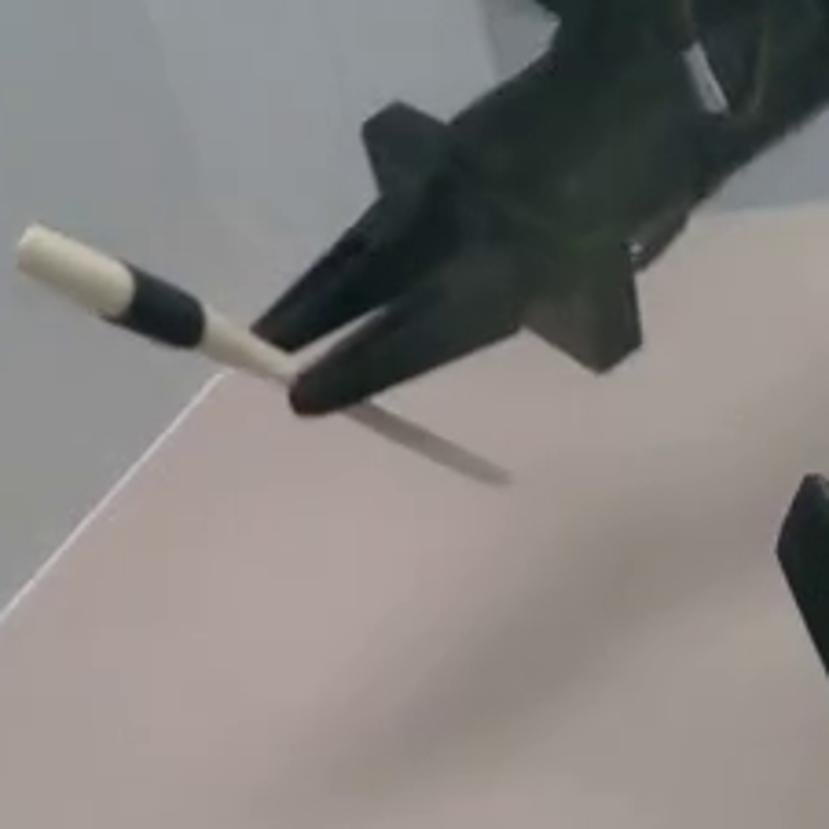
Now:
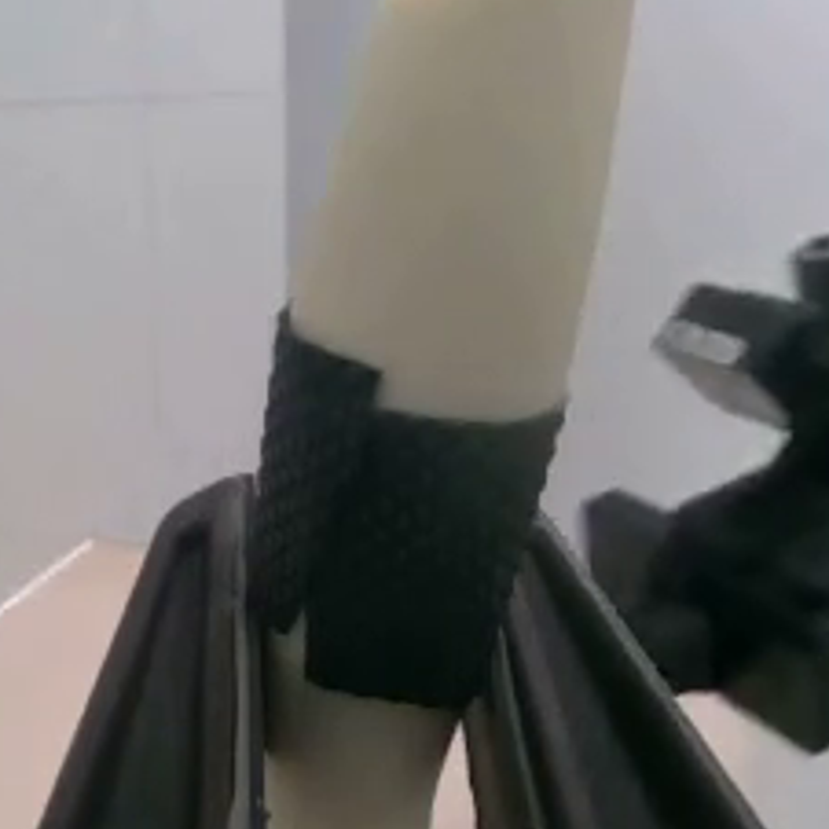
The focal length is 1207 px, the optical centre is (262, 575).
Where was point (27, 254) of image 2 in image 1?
[190, 5]
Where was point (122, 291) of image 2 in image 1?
[296, 14]
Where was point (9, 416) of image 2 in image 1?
[211, 170]
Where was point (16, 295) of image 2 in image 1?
[189, 49]
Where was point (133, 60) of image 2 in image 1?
out of view
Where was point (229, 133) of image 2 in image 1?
out of view
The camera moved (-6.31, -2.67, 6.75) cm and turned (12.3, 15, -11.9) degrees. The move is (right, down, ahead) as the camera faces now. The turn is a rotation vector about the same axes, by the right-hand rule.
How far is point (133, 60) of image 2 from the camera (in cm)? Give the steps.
In image 1: out of view, so can't triangulate
Depth ≈ 117.6 cm
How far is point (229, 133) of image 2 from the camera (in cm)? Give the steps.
In image 1: out of view, so can't triangulate
Depth ≈ 145.9 cm
